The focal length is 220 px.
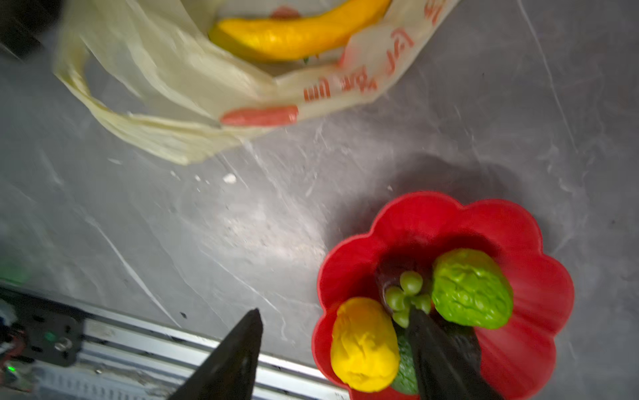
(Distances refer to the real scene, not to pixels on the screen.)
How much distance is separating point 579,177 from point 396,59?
0.247m

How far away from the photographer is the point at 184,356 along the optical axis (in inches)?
11.42

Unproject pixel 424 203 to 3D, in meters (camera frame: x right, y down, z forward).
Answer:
(0.086, 0.008, 0.209)

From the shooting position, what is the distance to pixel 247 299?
0.275 metres

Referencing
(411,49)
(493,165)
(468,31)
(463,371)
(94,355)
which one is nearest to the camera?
(463,371)

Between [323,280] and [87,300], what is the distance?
0.310 meters

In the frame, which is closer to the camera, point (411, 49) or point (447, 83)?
point (411, 49)

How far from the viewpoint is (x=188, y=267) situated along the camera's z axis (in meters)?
0.270

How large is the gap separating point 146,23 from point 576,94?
390 millimetres

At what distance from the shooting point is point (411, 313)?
9.0 centimetres

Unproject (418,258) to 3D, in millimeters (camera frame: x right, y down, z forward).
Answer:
(99, 69, 257)

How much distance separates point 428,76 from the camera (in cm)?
22.7

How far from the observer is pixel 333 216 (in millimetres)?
254

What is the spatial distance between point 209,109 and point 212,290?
0.208 m

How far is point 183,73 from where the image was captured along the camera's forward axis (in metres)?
0.169

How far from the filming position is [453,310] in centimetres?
21.0

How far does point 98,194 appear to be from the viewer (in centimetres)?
25.6

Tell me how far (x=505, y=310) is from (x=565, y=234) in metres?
0.140

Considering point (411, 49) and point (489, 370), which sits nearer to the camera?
point (411, 49)

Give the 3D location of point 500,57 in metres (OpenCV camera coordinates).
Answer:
(0.167, -0.128, 0.223)

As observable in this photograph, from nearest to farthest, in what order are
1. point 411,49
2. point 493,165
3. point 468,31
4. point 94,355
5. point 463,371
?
point 463,371
point 411,49
point 468,31
point 493,165
point 94,355

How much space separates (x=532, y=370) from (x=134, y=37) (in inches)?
17.93

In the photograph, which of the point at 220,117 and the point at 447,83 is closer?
the point at 220,117
